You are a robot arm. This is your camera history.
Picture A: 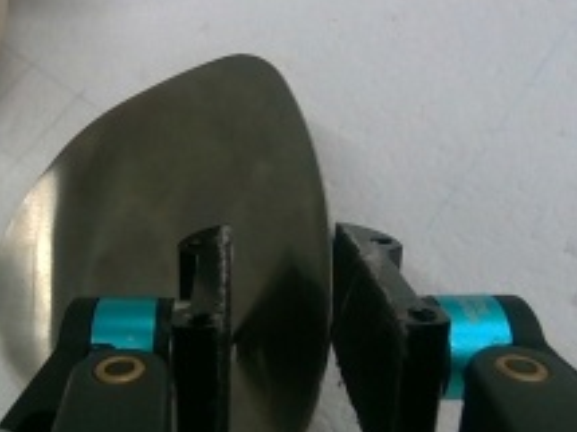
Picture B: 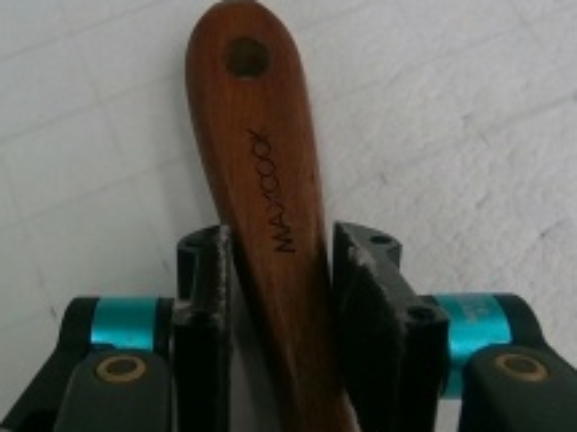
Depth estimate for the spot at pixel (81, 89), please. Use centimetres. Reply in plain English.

The spot at pixel (81, 89) is at a depth of 12.6 cm.

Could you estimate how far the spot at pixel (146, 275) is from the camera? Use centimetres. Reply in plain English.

The camera sees the spot at pixel (146, 275) at a depth of 11.3 cm.

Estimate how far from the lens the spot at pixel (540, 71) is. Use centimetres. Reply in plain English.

The depth of the spot at pixel (540, 71) is 13.7 cm.

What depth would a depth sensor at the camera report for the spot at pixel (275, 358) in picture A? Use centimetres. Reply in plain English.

The camera depth at the spot at pixel (275, 358) in picture A is 9.6 cm.

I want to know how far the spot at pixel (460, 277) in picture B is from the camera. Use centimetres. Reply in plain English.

The depth of the spot at pixel (460, 277) in picture B is 11.8 cm.

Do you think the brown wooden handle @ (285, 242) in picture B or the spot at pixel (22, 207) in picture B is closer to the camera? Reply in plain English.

Of the brown wooden handle @ (285, 242) in picture B and the spot at pixel (22, 207) in picture B, the camera is closer to the brown wooden handle @ (285, 242) in picture B.

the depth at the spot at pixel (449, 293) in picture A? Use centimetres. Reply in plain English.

The spot at pixel (449, 293) in picture A is at a depth of 12.9 cm.

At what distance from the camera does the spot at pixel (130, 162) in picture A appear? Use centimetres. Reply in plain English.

The spot at pixel (130, 162) in picture A sits 12.8 cm from the camera.

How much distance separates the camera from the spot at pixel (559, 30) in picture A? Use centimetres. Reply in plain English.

The distance from the camera to the spot at pixel (559, 30) in picture A is 15.5 cm.

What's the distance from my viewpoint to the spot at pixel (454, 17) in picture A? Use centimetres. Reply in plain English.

The camera is separated from the spot at pixel (454, 17) in picture A by 15.9 cm.

